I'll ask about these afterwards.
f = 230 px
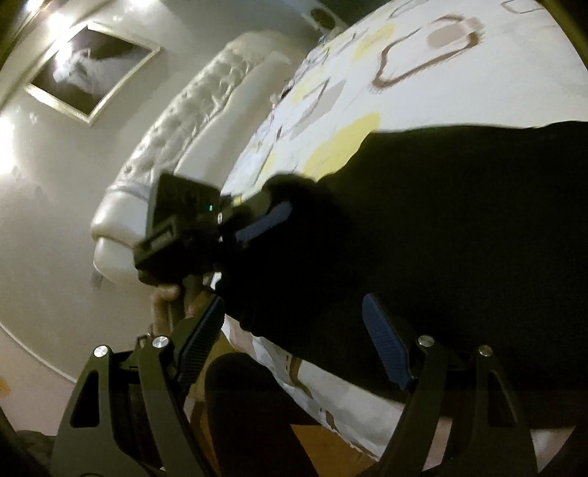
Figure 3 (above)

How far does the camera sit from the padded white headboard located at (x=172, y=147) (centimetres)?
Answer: 99.3
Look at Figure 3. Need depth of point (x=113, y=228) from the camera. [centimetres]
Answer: 80.7
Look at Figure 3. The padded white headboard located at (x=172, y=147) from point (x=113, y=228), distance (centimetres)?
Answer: 51.6
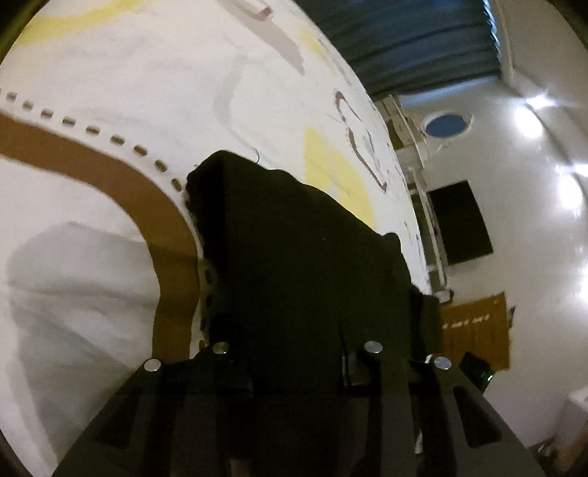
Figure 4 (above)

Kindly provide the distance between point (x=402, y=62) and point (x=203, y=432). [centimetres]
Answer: 354.3
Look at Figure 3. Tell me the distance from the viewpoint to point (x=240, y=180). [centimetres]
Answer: 84.3
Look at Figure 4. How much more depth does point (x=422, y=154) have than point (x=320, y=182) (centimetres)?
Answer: 222.1
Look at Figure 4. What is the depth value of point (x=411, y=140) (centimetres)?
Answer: 222.9
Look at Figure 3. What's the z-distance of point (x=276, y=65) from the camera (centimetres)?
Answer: 122.0
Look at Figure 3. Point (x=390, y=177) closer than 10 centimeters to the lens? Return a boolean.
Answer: false
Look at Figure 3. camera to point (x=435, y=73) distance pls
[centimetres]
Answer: 21.1
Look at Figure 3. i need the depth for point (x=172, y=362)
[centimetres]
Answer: 6.5
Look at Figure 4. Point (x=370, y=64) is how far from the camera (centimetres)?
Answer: 229.4
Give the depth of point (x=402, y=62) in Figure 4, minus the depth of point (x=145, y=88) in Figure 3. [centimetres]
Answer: 110.1
